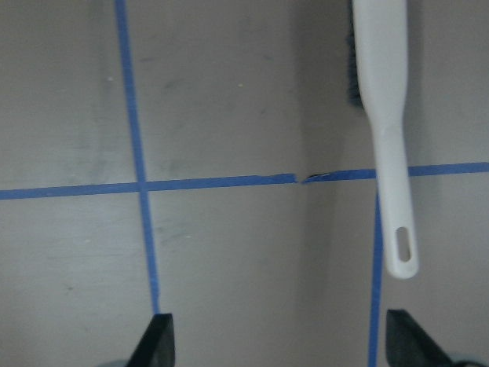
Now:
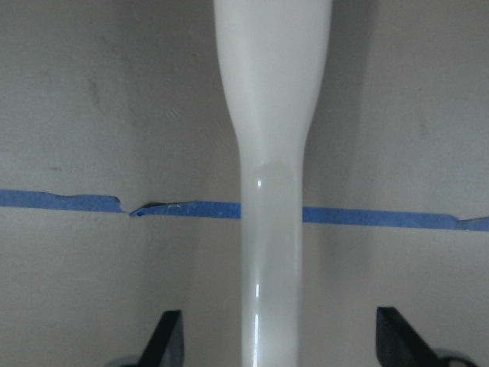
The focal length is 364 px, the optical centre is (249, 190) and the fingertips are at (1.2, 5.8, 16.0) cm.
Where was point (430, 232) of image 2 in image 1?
[476, 174]
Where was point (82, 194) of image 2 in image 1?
[276, 174]
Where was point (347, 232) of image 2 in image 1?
[426, 180]
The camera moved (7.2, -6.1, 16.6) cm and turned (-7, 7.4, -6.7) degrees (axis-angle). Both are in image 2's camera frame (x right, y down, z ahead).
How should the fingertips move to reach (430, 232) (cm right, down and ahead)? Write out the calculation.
Same point in image 1: (476, 174)
Lens distortion: small
Corrected for the turn = (476, 174) rotated by (7, -7.4, 6.7) degrees = (420, 154)
Disparity in y = 154 - 232 = -78 px
Pixels from centre = 154 - 190 = -36 px
Depth = (focal length · move down - pixels from centre · move ahead) / disparity = (364 · (-6.1) - (-36) · 16.6) / (-78) = (-2220.4 - (-597.6)) / (-78) = -1622.8 / (-78) = 20.8 cm
Right of the camera = (x - centre x) · depth / focal length = (430 - 249) · 20.8 / 364 = 10.3 cm
Down from the camera = (y - centre y) · depth / focal length = (232 - 190) · 20.8 / 364 = 2.4 cm
Offset = (right, down, depth) - fingertips = (10.3, 2.4, 20.8) - (1.2, 5.8, 16.0) = (9.1, -3.4, 4.8) cm
Between the fingers? no
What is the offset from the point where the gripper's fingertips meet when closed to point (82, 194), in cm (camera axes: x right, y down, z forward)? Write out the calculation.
Same point in image 1: (276, 174)
Lens distortion: small
Corrected for the turn = (276, 174) rotated by (7, -7.4, 6.7) degrees = (233, 130)
Disparity in x = 233 - 82 = 151 px
Pixels from centre = 233 - 249 = -16 px
Depth = (focal length · move right - pixels from centre · move ahead) / disparity = (364 · 7.2 - (-16) · 16.6) / 151 = (2620.8 - (-265.6)) / 151 = 2886.4 / 151 = 19.1 cm
Right of the camera = (x - centre x) · depth / focal length = (82 - 249) · 19.1 / 364 = -8.8 cm
Down from the camera = (y - centre y) · depth / focal length = (194 - 190) · 19.1 / 364 = 0.2 cm
Offset = (right, down, depth) - fingertips = (-8.8, 0.2, 19.1) - (1.2, 5.8, 16.0) = (-10.0, -5.6, 3.1) cm
Between the fingers? no
